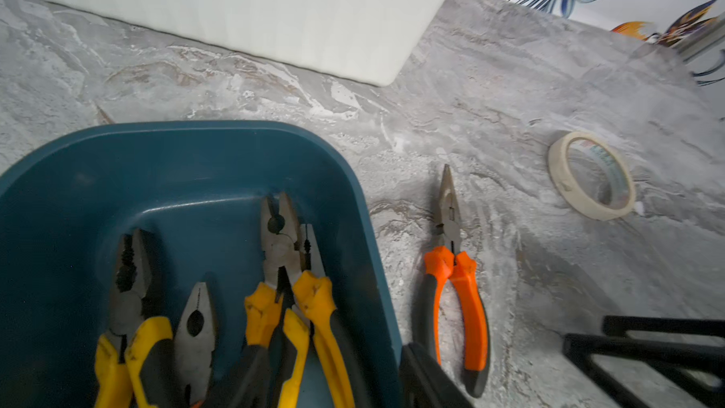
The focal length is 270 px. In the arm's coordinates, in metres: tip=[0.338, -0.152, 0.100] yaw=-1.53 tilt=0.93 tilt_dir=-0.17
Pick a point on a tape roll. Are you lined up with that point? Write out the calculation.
Tape roll: at (582, 141)
Where the gripper would land if it went straight down: (303, 353)
Error right in the picture: about 0.313 m
Error up in the picture: about 0.199 m
Picture right, in the arm's axes = (cos(yaw), sin(yaw)) = (cos(-1.53), sin(-1.53)) = (0.041, -0.999)
Picture up, in the arm's axes = (-sin(yaw), cos(yaw)) = (0.999, 0.041)
Move = error right * picture right + error up * picture up = 0.313 * (0.041, -0.999) + 0.199 * (0.999, 0.041) = (0.212, -0.305) m
Target = tip + move = (0.338, -0.152) + (0.212, -0.305) = (0.550, -0.457) m
Length of the move = sqrt(0.212^2 + (-0.305)^2) = 0.371 m
Lined up (within 0.02 m)? 0.371 >= 0.02, so no
